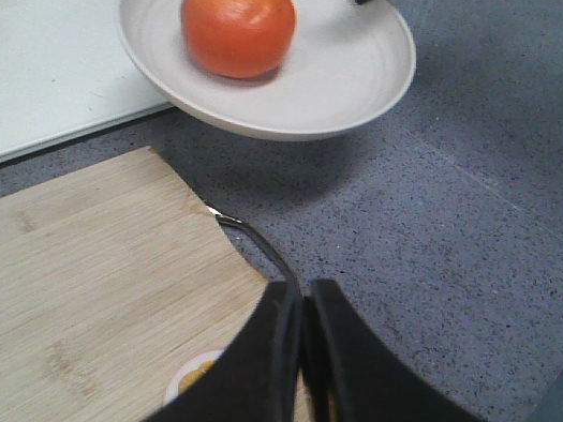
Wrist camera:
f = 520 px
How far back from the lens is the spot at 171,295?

304 mm

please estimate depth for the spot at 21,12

500 mm

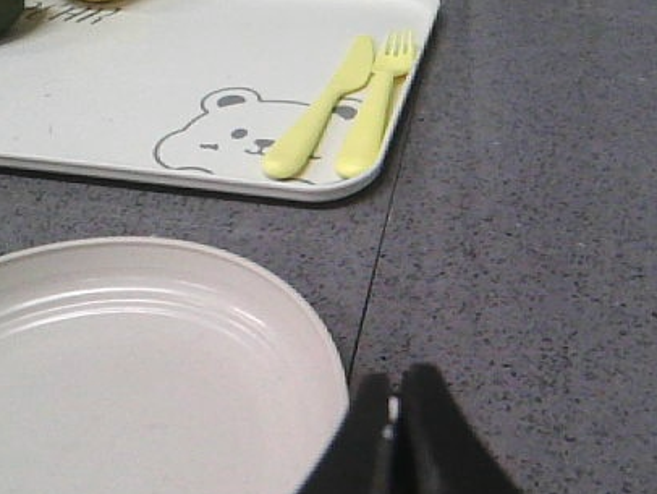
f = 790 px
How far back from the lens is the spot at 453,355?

320 mm

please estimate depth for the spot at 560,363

312 mm

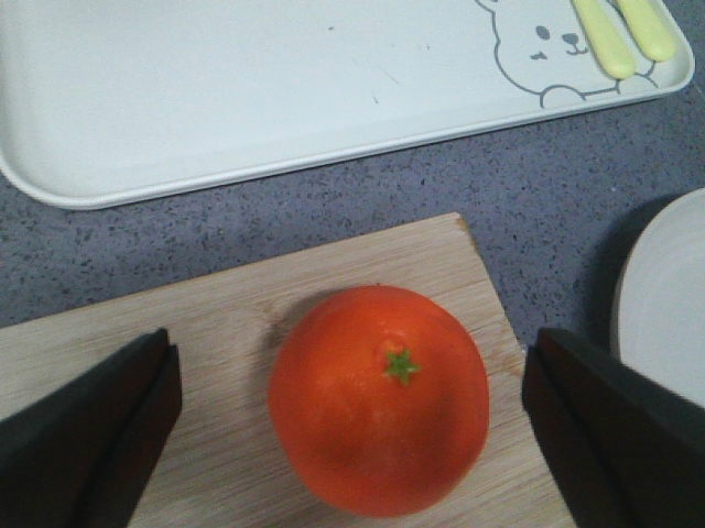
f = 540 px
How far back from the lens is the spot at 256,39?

275 mm

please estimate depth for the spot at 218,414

194 mm

